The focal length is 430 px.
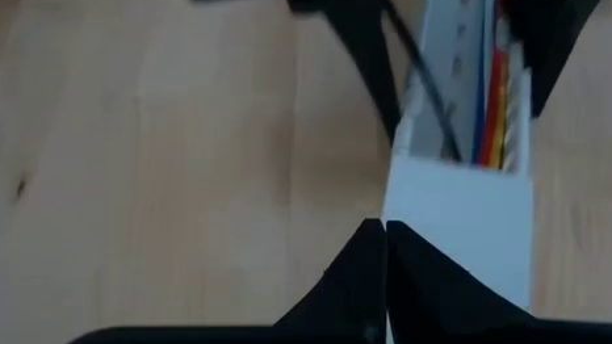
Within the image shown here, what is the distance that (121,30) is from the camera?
259 millimetres

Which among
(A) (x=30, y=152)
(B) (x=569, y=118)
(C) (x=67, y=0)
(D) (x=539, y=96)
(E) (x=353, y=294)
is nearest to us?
(E) (x=353, y=294)

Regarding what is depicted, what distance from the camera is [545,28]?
168 millimetres

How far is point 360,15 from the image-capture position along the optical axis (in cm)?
14.3

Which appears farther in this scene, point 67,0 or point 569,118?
point 67,0

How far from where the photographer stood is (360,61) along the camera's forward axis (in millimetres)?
157

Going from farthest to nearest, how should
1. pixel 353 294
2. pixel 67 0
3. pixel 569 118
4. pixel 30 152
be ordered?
pixel 67 0, pixel 30 152, pixel 569 118, pixel 353 294

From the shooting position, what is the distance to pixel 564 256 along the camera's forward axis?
181 millimetres

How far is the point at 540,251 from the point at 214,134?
0.167m

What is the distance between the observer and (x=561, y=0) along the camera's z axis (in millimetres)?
157

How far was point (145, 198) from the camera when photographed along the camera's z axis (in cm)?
21.5

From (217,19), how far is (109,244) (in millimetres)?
139

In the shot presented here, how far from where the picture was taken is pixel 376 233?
9.4cm

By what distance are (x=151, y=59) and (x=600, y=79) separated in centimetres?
24.6

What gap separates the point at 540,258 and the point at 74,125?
0.793ft

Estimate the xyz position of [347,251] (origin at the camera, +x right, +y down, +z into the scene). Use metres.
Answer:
(0.008, 0.016, 0.085)

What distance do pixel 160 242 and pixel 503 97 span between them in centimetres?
16.7

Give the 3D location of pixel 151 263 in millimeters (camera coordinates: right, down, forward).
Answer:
(-70, 42, 202)

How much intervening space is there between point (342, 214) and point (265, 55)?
0.102 metres

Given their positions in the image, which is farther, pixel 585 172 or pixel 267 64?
pixel 267 64

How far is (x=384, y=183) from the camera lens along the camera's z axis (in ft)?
0.668

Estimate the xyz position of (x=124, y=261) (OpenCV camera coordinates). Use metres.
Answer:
(-0.083, 0.041, 0.204)

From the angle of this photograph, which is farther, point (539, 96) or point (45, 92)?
point (45, 92)
